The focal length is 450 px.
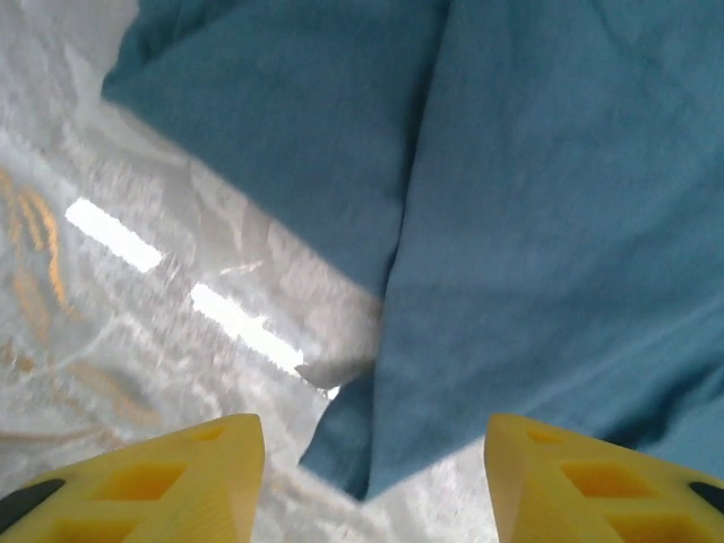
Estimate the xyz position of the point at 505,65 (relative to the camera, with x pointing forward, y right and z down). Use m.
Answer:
(0.130, 0.040, -0.061)

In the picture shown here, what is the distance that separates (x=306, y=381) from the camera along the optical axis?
16.2 cm

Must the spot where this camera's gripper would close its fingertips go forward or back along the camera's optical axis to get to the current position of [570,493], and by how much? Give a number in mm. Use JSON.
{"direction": "back", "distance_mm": 32}

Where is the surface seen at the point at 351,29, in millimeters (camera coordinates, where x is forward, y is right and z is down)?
(119, -4, -66)

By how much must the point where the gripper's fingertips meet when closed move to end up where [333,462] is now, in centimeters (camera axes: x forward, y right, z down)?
(5.7, -1.3, 2.9)

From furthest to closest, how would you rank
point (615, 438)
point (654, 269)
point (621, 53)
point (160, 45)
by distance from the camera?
point (615, 438), point (654, 269), point (621, 53), point (160, 45)

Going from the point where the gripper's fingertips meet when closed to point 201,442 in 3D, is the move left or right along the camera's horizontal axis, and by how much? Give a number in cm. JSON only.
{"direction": "left", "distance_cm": 3.0}

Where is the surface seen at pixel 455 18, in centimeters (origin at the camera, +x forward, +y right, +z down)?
(12.1, 2.4, -7.0)

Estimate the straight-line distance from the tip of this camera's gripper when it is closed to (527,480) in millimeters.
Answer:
33

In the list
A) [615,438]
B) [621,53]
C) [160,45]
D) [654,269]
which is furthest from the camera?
[615,438]

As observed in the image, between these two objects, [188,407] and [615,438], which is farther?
[615,438]

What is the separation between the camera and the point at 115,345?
0.143 m

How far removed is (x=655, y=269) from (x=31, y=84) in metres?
0.198

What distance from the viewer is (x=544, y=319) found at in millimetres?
154

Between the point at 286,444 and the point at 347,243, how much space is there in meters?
0.085

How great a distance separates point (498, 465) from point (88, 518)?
6.8cm

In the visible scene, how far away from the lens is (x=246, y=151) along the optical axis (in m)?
0.124

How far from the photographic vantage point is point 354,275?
0.147 m

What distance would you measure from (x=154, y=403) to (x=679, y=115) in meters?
0.200

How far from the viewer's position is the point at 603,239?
0.494 feet

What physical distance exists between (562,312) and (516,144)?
61mm

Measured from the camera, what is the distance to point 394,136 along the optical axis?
0.131 metres

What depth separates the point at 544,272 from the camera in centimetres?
15.0

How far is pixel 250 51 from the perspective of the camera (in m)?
0.116

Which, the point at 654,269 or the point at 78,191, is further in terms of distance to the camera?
the point at 654,269

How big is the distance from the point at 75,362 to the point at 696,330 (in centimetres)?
23.4

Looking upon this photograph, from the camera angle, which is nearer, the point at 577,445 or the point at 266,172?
the point at 577,445
